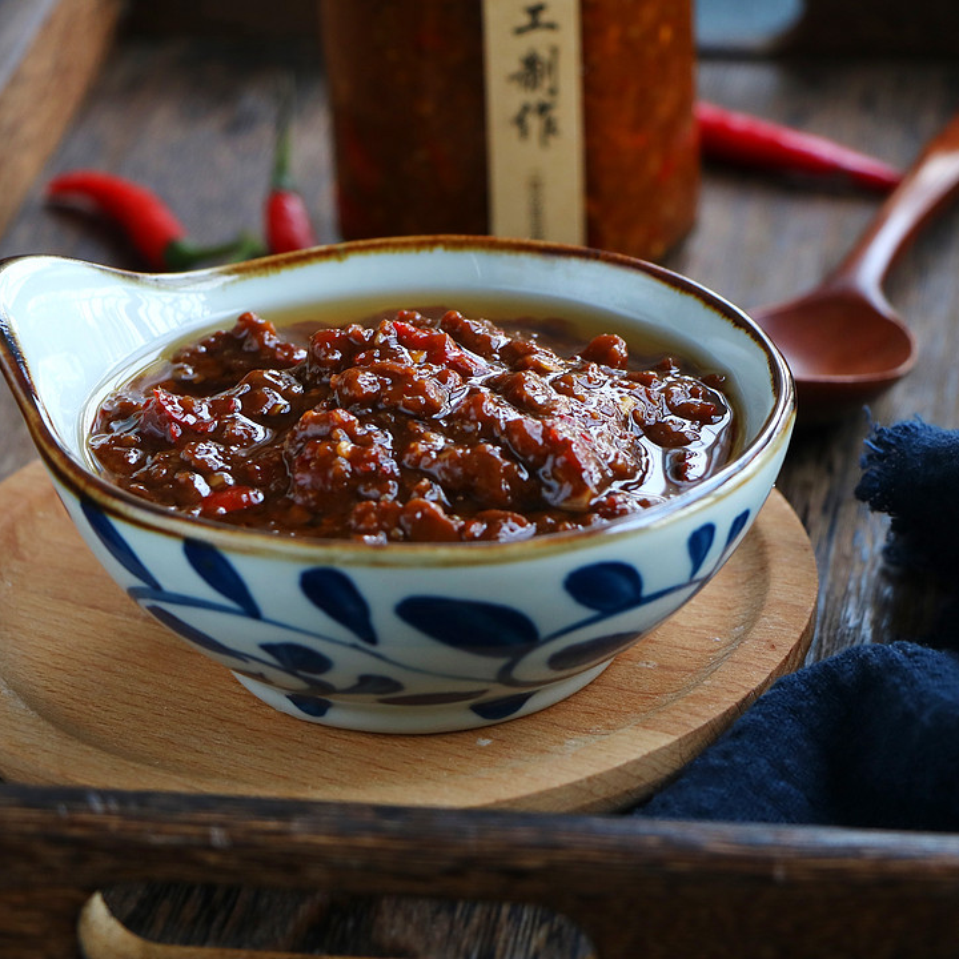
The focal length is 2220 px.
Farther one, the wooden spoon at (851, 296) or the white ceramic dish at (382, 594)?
The wooden spoon is more distant.

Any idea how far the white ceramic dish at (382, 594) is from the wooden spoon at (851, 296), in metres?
roughly 0.196 m

